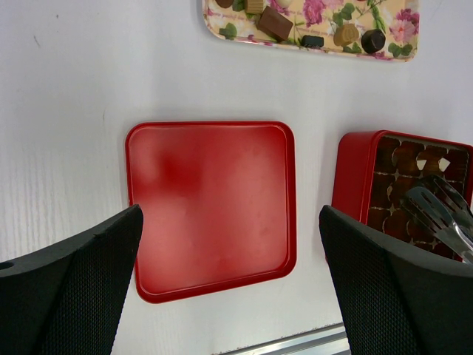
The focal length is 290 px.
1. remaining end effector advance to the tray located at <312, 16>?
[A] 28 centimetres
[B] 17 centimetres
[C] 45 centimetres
A
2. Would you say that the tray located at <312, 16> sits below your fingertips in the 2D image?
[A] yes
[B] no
B
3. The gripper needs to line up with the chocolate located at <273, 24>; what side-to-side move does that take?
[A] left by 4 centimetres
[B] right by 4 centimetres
B
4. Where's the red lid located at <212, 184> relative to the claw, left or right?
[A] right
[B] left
B
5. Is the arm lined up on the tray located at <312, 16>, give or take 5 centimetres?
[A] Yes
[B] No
B
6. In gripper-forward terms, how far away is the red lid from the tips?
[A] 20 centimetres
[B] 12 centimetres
B
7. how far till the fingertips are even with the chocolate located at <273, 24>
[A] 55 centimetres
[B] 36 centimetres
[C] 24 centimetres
C
